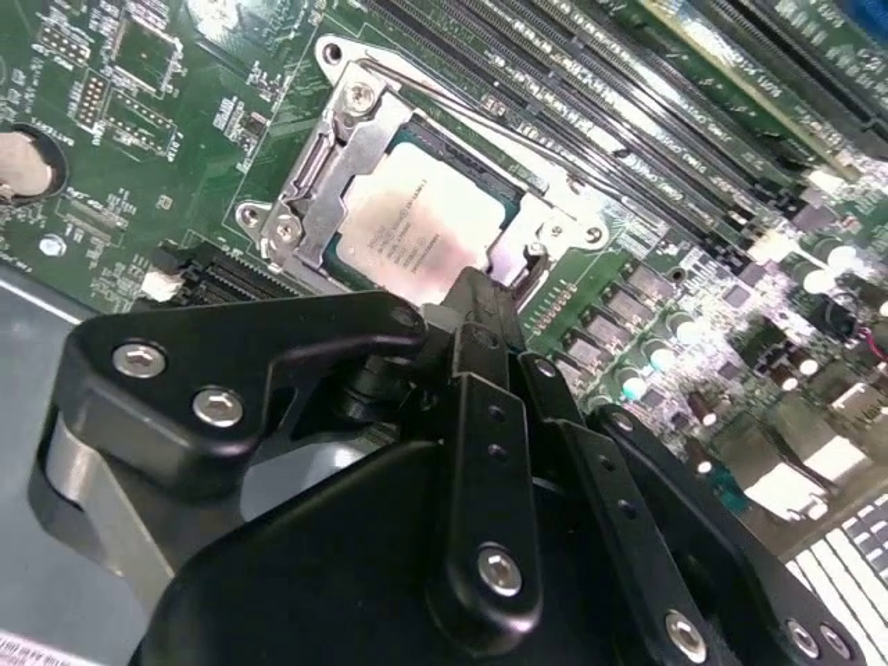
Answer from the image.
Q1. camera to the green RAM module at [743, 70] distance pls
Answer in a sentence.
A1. The distance between the lens and the green RAM module at [743, 70] is 15.2 centimetres.

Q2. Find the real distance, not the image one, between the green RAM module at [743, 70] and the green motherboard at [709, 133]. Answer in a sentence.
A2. The Euclidean distance from the green RAM module at [743, 70] to the green motherboard at [709, 133] measures 1.8 centimetres.

